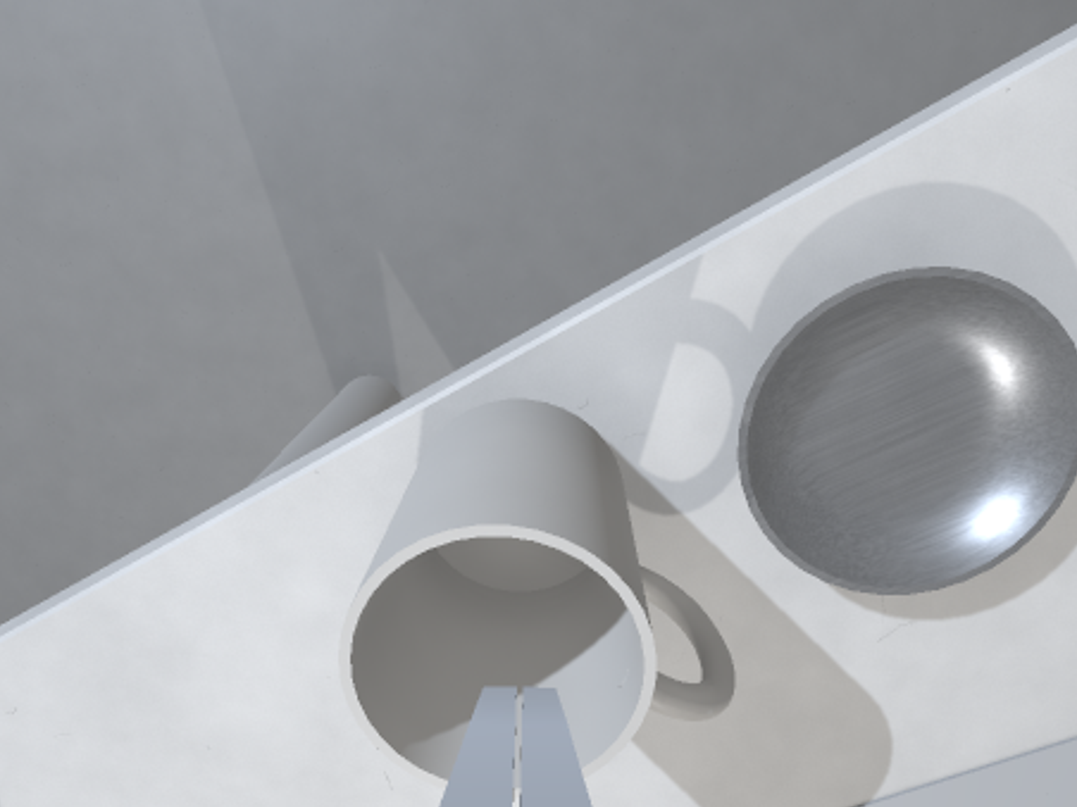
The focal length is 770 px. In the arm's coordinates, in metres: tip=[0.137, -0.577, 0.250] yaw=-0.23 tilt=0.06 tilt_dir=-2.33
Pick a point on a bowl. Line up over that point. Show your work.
Bowl: pixel (913, 432)
Going straight down, the gripper lands at: (544, 386)
Gap right in the image ≈ 0.133 m
Gap up in the image ≈ -0.011 m
Image right, in the arm's axes = (cos(yaw), sin(yaw)) = (cos(-0.23), sin(-0.23)) = (0.974, -0.228)
Image up, in the arm's axes = (-sin(yaw), cos(yaw)) = (0.228, 0.974)
Move = gap right × image right + gap up × image up = 0.133 × (0.974, -0.228) + (-0.011) × (0.228, 0.974) = (0.127, -0.041) m
Goal = tip + move = (0.137, -0.577) + (0.127, -0.041) = (0.264, -0.618) m
Length of the move = √(0.127² + (-0.041)²) = 0.133 m
Already lined up (within 0.02 m)? 0.133 ≥ 0.02, so no
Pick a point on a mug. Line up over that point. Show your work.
Mug: pixel (515, 598)
Going straight down, the gripper lands at: (544, 386)
Gap right in the image ≈ -0.008 m
Gap up in the image ≈ -0.081 m
Image right, in the arm's axes = (cos(yaw), sin(yaw)) = (cos(-0.23), sin(-0.23)) = (0.974, -0.228)
Image up, in the arm's axes = (-sin(yaw), cos(yaw)) = (0.228, 0.974)
Move = gap right × image right + gap up × image up = -0.008 × (0.974, -0.228) + (-0.081) × (0.228, 0.974) = (-0.026, -0.077) m
Goal = tip + move = (0.137, -0.577) + (-0.026, -0.077) = (0.111, -0.654) m
Length of the move = √((-0.026)² + (-0.077)²) = 0.081 m
Already lined up (within 0.02 m)? 0.081 ≥ 0.02, so no
